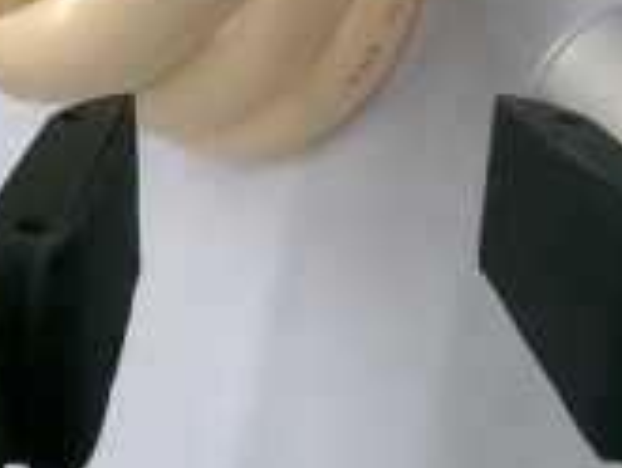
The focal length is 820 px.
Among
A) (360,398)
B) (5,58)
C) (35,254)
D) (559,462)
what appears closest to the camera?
(35,254)

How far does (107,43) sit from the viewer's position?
155mm

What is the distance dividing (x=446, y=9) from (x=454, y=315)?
0.081 m

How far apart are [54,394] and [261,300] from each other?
161 millimetres

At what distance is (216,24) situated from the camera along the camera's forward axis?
0.164 m

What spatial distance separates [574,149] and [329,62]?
11.2 cm

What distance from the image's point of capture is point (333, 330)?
0.227m

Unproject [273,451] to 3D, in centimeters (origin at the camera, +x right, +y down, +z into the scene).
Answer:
(-1.1, 5.9, 23.3)

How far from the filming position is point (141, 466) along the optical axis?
0.257 meters

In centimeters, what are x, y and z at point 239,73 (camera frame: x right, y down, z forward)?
(-1.6, -3.6, 18.2)

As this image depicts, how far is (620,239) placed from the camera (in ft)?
0.280

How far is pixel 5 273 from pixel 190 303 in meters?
0.180

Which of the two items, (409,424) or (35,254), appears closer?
(35,254)

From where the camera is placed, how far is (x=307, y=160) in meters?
0.237

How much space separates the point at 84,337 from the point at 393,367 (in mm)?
144

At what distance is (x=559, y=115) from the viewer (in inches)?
4.20

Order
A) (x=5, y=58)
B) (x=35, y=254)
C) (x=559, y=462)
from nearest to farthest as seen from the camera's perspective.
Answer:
1. (x=35, y=254)
2. (x=5, y=58)
3. (x=559, y=462)

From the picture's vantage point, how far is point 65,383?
0.079 metres

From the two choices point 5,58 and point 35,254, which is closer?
point 35,254

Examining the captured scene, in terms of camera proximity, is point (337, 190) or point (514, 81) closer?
point (514, 81)

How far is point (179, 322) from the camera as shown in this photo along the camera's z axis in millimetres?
255

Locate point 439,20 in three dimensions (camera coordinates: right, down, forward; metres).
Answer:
(0.034, -0.058, 0.220)

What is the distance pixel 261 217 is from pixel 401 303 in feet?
0.168
